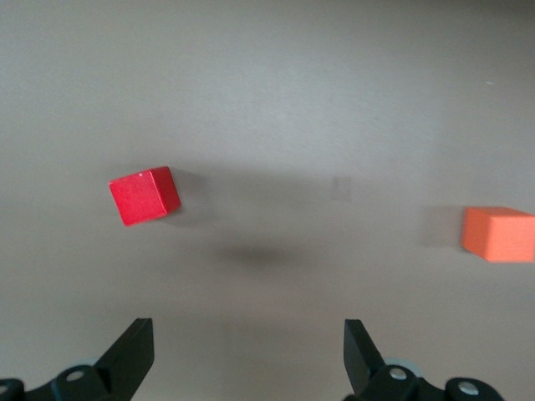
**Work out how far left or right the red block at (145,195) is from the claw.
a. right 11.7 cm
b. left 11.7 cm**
b

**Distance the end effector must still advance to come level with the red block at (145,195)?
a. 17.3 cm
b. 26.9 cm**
a

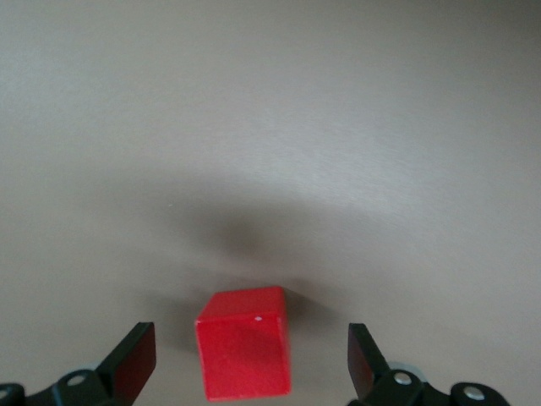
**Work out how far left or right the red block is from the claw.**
left 0.8 cm

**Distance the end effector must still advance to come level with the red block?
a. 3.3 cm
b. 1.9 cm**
b

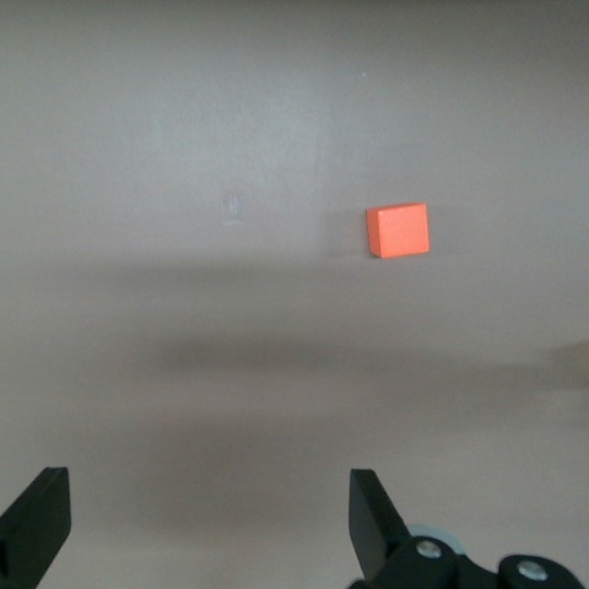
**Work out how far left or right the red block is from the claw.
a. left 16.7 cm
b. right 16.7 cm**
b

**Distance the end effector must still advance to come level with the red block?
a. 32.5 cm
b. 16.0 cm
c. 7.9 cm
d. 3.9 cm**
a

